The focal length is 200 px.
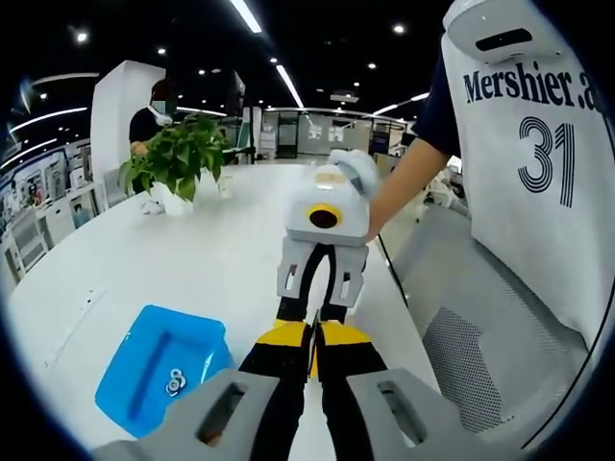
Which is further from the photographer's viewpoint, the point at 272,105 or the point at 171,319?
the point at 272,105

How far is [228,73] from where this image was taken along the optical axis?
2.920m

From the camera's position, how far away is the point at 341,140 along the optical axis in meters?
5.308

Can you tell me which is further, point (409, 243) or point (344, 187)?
point (409, 243)

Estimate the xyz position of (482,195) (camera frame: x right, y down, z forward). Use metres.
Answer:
(0.238, -0.050, 0.200)

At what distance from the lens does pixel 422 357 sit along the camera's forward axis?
19.9cm

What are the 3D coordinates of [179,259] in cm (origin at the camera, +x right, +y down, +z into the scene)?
(-28.3, 6.1, 36.8)

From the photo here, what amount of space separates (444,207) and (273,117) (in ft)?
19.352

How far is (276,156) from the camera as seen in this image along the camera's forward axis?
5.432 metres

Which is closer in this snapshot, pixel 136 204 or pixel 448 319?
pixel 448 319

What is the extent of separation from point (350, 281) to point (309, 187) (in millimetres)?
94

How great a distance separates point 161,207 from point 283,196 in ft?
1.606

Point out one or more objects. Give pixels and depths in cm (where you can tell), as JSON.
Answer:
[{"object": "container", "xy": [140, 356]}, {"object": "potted plant", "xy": [178, 159], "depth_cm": 46.5}]

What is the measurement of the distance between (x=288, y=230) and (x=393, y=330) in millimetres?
208

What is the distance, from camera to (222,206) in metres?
0.675

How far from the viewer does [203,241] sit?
0.444 m

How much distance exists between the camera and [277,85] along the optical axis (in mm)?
4106

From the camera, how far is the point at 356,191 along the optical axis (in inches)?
6.55
